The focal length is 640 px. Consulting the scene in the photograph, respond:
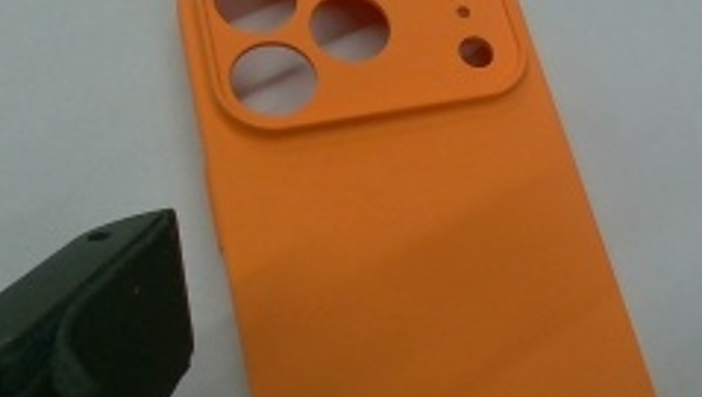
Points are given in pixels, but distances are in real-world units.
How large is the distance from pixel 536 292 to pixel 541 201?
1.9cm

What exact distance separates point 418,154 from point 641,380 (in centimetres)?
6.3

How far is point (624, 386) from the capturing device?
0.383 feet

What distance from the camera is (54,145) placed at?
0.138 meters

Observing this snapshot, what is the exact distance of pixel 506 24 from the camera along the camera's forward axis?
0.140m

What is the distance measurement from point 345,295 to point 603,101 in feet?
0.270

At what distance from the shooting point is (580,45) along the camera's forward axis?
157mm

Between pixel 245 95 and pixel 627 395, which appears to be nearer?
pixel 627 395

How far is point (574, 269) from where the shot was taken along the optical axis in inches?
4.89

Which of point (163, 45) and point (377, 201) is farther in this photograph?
point (163, 45)

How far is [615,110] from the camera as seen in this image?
15.1 cm

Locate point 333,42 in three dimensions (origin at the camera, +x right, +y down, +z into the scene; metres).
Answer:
(-0.003, -0.035, 0.147)

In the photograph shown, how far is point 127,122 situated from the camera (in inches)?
5.54

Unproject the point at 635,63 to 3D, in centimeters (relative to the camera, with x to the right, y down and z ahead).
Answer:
(7.3, -3.5, 15.6)

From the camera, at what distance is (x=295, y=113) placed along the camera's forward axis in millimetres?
130

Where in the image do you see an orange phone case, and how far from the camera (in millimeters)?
(430, 298), 121 millimeters

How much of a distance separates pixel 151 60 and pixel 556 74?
94 millimetres
